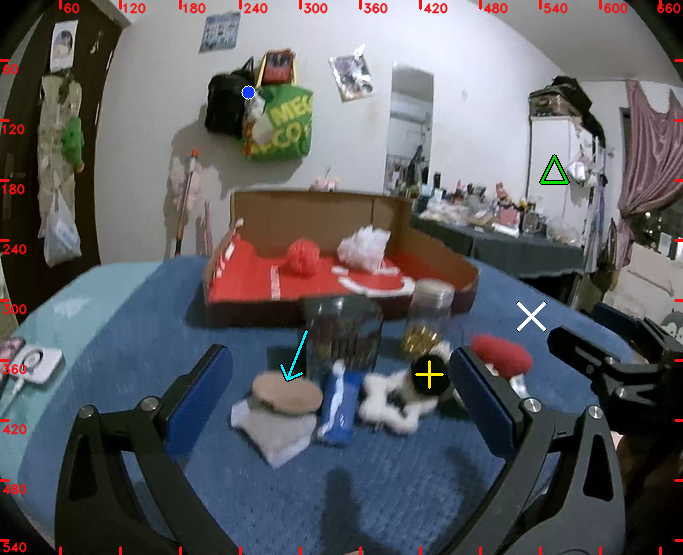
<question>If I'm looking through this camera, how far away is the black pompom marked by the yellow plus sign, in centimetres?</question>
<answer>The camera sees the black pompom marked by the yellow plus sign at a depth of 18.5 cm.</answer>
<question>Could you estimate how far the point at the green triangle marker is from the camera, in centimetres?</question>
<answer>The point at the green triangle marker is at a depth of 137.6 cm.</answer>
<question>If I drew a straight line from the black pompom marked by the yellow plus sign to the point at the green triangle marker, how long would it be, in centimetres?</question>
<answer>The straight-line distance between the black pompom marked by the yellow plus sign and the point at the green triangle marker is 213.7 cm.</answer>
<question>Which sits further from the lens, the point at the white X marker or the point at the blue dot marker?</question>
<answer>In terms of distance to the camera, between the point at the blue dot marker and the point at the white X marker the larger belongs to the point at the blue dot marker.</answer>
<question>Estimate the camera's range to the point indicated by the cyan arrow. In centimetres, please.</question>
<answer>The camera is separated from the point indicated by the cyan arrow by 19.9 cm.</answer>
